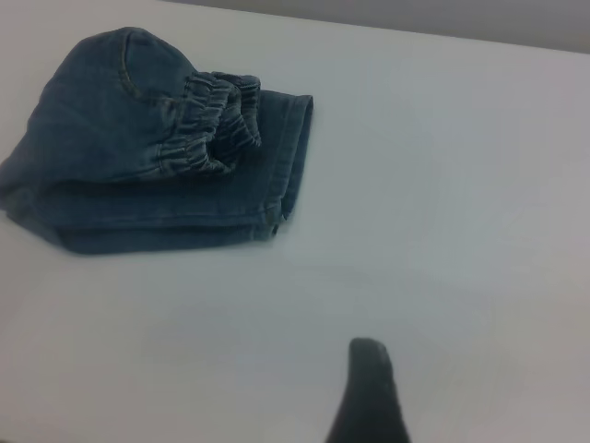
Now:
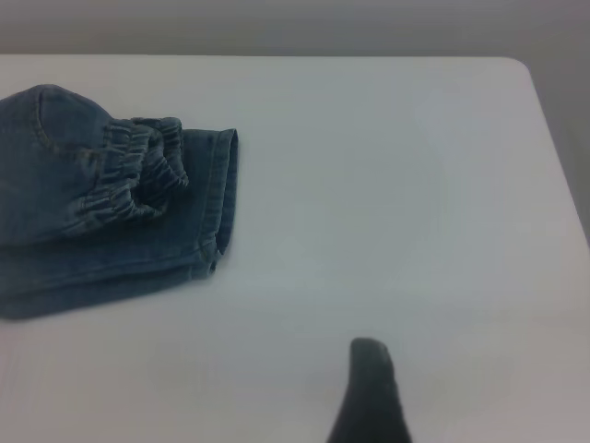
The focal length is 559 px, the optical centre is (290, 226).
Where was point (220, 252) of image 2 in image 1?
[284, 217]
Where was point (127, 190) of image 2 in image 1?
[203, 143]
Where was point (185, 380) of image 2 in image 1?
[237, 336]
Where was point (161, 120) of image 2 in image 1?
[242, 77]
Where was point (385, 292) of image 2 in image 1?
[445, 279]
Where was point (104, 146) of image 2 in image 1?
[185, 96]
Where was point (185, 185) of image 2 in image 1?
[258, 145]
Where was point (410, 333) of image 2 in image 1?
[465, 325]
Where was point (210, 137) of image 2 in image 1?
[286, 101]
